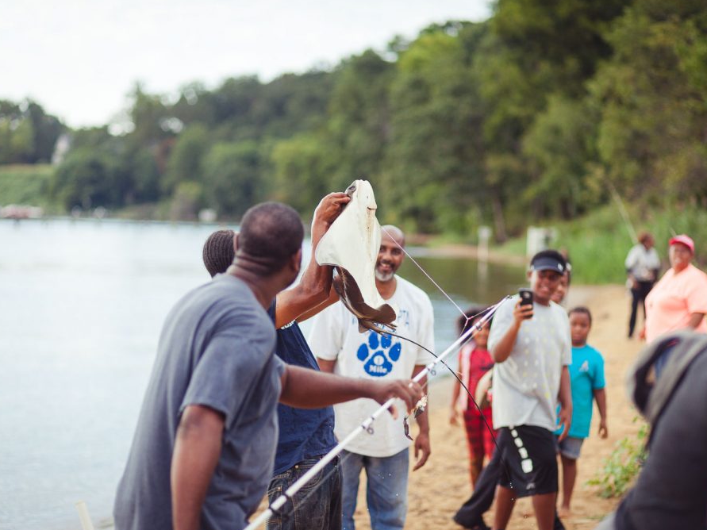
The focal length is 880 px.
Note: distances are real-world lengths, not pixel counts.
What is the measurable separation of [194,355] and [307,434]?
4.62 ft

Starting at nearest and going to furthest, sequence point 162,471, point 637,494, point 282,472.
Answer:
point 637,494 < point 162,471 < point 282,472

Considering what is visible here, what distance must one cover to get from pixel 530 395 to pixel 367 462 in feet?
3.72

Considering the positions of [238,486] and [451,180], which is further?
[451,180]

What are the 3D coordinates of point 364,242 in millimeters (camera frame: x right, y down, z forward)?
(50, -101, 3921)

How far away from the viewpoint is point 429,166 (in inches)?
2694

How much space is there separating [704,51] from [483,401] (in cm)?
1766

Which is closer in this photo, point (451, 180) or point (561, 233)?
point (561, 233)

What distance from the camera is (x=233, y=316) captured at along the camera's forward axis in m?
2.60

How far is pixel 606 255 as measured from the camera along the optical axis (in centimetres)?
3406

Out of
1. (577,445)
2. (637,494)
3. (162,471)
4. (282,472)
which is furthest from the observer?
(577,445)

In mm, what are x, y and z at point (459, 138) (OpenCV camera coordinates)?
(8057, -9597, 66610)

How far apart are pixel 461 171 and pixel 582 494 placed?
59807mm

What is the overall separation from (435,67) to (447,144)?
8986 millimetres

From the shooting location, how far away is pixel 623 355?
15.8 metres

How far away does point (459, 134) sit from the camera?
66736 millimetres

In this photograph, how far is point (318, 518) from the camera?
3827 mm

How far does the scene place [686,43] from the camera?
28.8 meters

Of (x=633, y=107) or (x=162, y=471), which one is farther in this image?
(x=633, y=107)

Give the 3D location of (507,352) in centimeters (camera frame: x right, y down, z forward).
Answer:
(93, 53, 529)

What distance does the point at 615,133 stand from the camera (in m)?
35.7

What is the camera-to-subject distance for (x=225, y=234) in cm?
386

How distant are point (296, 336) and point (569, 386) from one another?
2469 millimetres
